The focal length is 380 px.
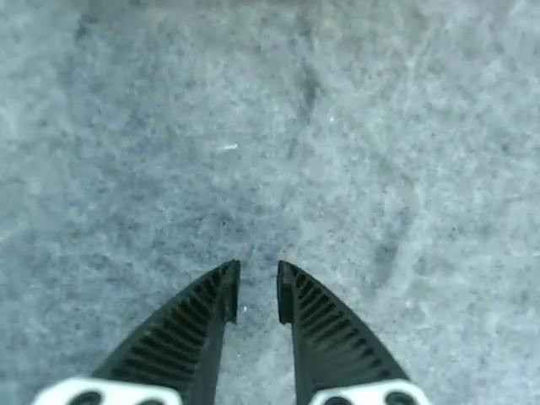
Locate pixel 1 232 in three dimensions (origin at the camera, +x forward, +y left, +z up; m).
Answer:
(0.131, 0.096, -0.010)

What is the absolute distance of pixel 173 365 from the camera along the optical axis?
84 millimetres

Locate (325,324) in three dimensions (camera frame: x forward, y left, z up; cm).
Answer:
(9.8, -1.2, -3.1)

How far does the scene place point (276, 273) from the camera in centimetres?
13.5

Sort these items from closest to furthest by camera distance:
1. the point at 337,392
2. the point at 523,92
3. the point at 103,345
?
the point at 337,392 < the point at 103,345 < the point at 523,92

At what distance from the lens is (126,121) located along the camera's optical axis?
13.8 cm

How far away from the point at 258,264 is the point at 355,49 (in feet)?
0.294

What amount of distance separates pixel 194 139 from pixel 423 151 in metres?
0.086

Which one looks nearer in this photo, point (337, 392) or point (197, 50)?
point (337, 392)

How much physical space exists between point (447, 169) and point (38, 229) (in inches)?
5.83

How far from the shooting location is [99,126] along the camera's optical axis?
137mm

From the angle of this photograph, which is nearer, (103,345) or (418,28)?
(103,345)

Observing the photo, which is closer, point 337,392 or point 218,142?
point 337,392

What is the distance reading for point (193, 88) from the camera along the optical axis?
0.464 feet

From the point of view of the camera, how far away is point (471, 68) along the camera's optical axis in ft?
0.487

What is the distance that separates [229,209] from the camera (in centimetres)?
13.7

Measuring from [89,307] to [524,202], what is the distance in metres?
0.161

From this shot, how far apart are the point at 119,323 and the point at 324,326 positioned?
0.242ft

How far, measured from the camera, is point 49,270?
0.427 feet

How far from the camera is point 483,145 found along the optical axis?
0.145 m

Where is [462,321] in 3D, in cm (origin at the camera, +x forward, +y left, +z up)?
(13.7, -6.6, -4.3)

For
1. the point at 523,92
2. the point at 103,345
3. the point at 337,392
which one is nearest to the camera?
the point at 337,392

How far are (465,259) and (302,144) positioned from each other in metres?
0.073
